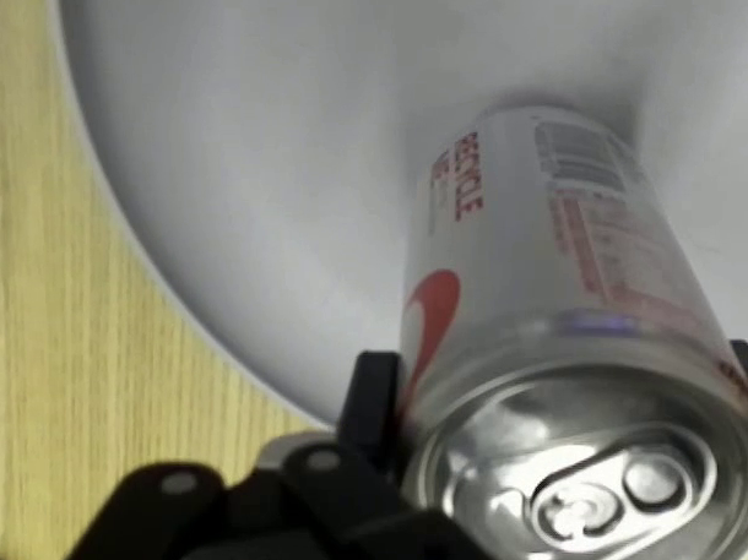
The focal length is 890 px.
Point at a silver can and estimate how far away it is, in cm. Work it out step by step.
Position in the image: (576, 398)
Opposite edges: (404, 355), (730, 349)
Span in pixels = sqrt((730 - 404)^2 + (355 - 349)^2) = 326 px
Real span ≈ 5.2 cm
Depth = focal length * real span / span in pixels = 890 * 5.2 / 326 = 14.2 cm
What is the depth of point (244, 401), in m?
0.270
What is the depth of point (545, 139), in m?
0.186
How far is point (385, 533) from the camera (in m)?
0.095
